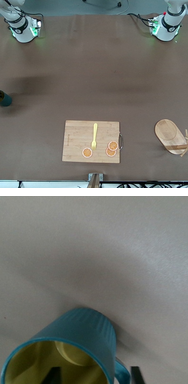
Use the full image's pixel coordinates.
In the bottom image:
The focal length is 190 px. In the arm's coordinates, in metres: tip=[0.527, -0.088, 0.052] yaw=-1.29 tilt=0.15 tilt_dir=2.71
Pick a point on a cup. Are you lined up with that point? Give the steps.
Cup: at (78, 354)
Going straight down, the gripper lands at: (102, 348)
Error right in the picture ≈ -0.027 m
Error up in the picture ≈ -0.007 m
Picture right, in the arm's axes = (cos(yaw), sin(yaw)) = (cos(-1.29), sin(-1.29)) = (0.277, -0.961)
Picture up, in the arm's axes = (-sin(yaw), cos(yaw)) = (0.961, 0.277)
Move = error right · picture right + error up · picture up = -0.027 · (0.277, -0.961) + (-0.007) · (0.961, 0.277) = (-0.014, 0.024) m
Goal = tip + move = (0.527, -0.088) + (-0.014, 0.024) = (0.513, -0.064) m
Distance to move = √((-0.014)² + 0.024²) = 0.028 m
Lined up (within 0.02 m)? 0.028 ≥ 0.02, so no
